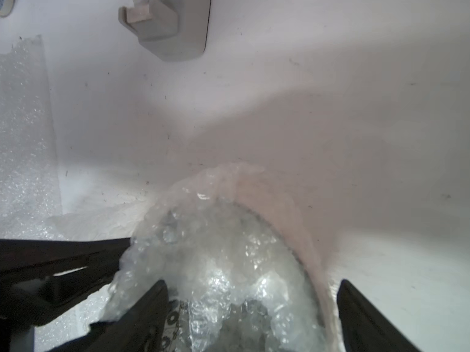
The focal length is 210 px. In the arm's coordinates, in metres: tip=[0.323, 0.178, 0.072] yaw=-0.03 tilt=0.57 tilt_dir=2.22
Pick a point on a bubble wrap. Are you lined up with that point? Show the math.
Bubble wrap: at (9, 161)
Going straight down, the gripper lands at: (284, 246)
Gap right in the image ≈ -0.406 m
Gap up in the image ≈ 0.060 m
Image right, in the arm's axes = (cos(yaw), sin(yaw)) = (cos(-0.03), sin(-0.03)) = (1.000, -0.030)
Image up, in the arm's axes = (-sin(yaw), cos(yaw)) = (0.030, 1.000)
Move = gap right × image right + gap up × image up = -0.406 × (1.000, -0.030) + 0.060 × (0.030, 1.000) = (-0.404, 0.072) m
Goal = tip + move = (0.323, 0.178) + (-0.404, 0.072) = (-0.081, 0.250) m
Distance to move = √((-0.404)² + 0.072²) = 0.410 m
Lined up (within 0.02 m)? 0.410 ≥ 0.02, so no
